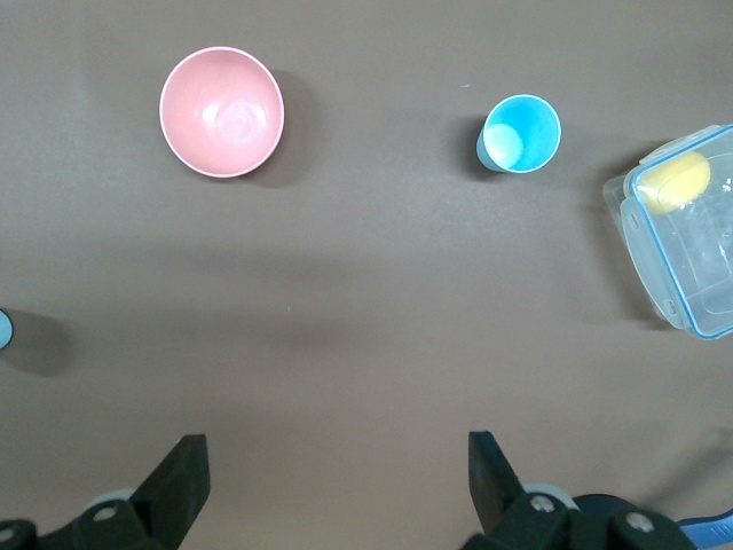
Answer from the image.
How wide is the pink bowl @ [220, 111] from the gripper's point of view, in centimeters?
Best guess: 13 centimeters.
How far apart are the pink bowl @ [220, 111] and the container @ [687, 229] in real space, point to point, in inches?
I get 21 inches.
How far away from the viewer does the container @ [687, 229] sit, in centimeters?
The depth is 47 centimeters.
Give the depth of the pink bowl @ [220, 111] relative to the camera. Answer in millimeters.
Its depth is about 507 millimeters.
